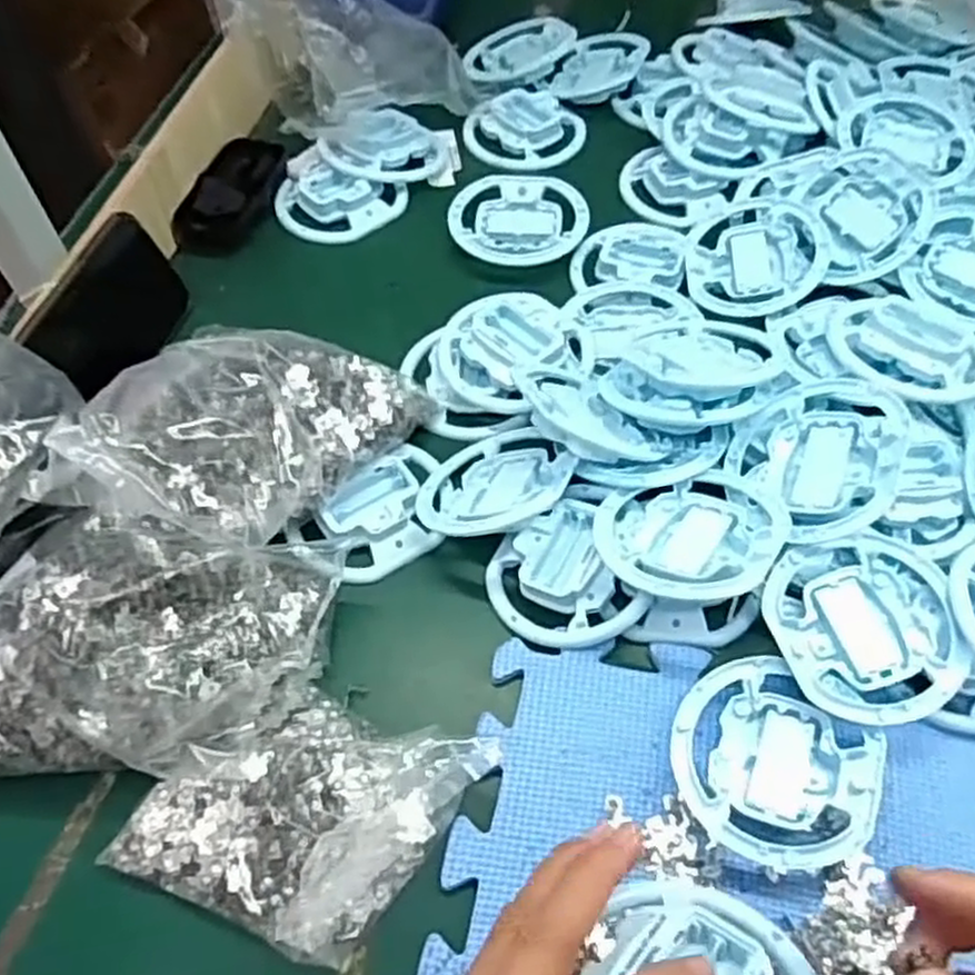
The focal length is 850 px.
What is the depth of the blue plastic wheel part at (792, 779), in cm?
42.6
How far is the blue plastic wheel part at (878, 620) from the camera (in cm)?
45.0
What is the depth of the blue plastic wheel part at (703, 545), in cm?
46.5
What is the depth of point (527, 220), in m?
0.655
